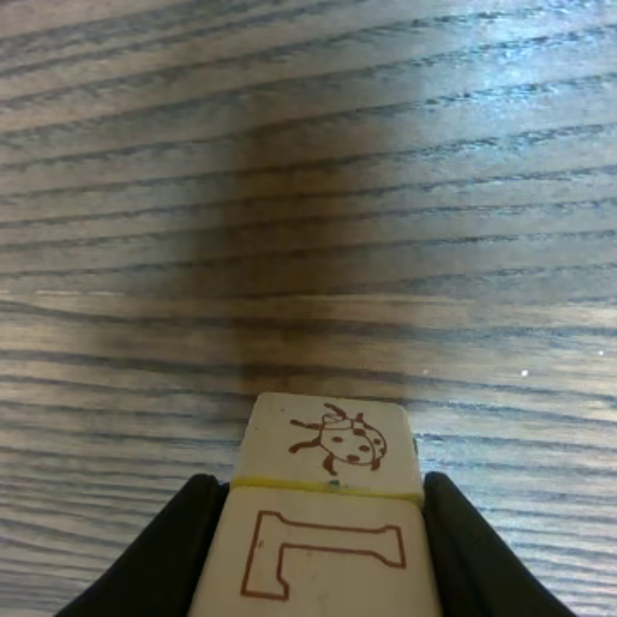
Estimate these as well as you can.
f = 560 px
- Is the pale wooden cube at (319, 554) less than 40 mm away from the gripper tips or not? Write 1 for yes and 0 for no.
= 1
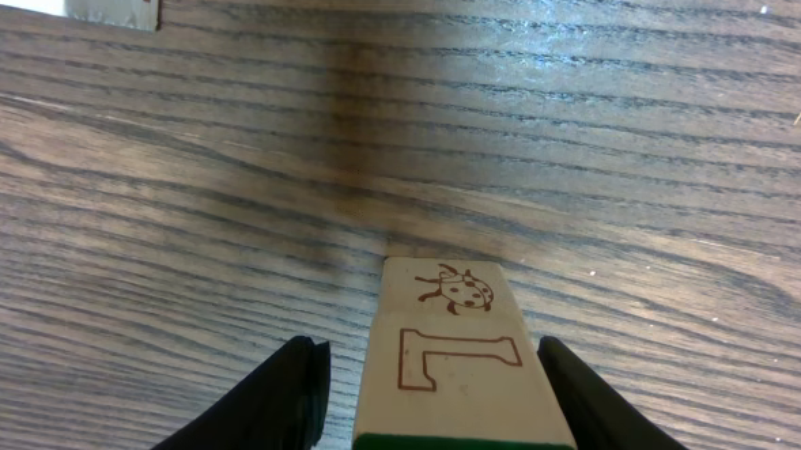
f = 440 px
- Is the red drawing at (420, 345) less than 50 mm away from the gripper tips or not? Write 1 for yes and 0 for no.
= 1
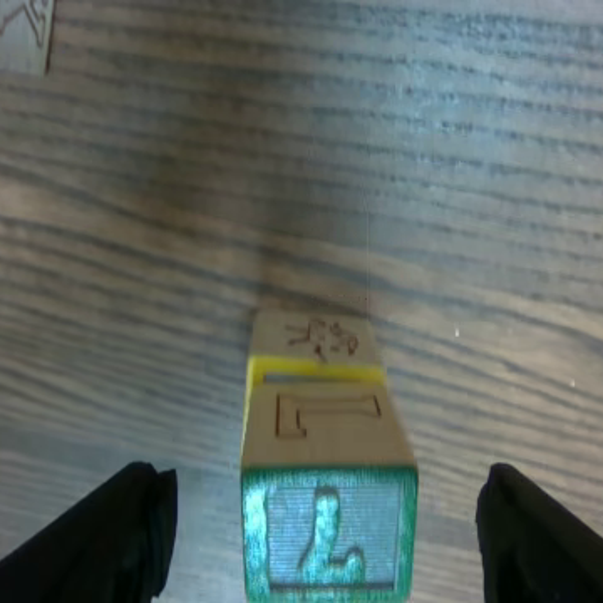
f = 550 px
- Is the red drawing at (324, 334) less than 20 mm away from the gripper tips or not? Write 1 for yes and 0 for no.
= 0
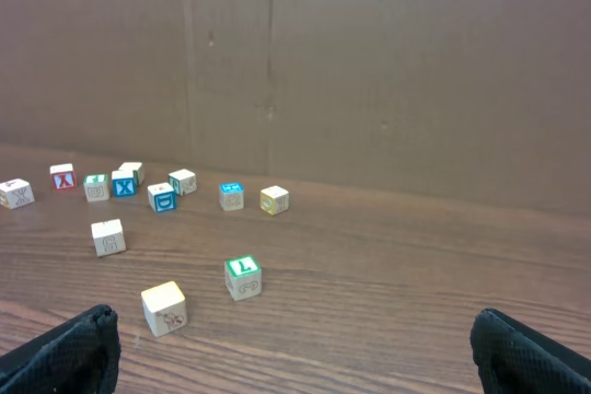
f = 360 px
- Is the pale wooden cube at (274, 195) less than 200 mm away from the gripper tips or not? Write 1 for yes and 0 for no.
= 0
